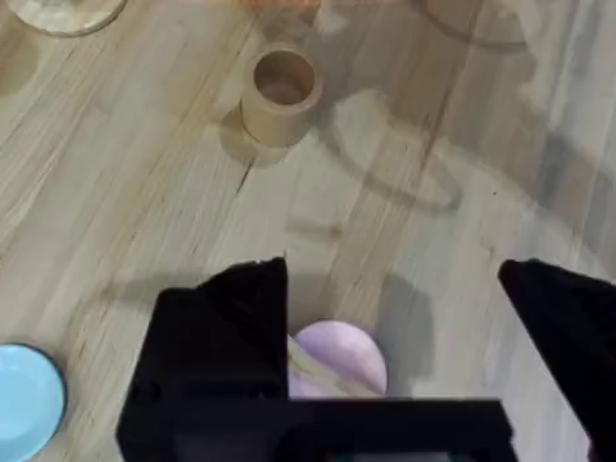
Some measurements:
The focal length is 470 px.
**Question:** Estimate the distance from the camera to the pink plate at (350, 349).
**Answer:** 13.6 inches

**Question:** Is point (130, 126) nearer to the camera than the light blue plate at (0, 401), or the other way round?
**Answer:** the light blue plate at (0, 401)

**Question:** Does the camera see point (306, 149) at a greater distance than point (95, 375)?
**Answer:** yes

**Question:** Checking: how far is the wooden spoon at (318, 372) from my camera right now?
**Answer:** 13.1 inches

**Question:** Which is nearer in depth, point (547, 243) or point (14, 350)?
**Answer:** point (14, 350)

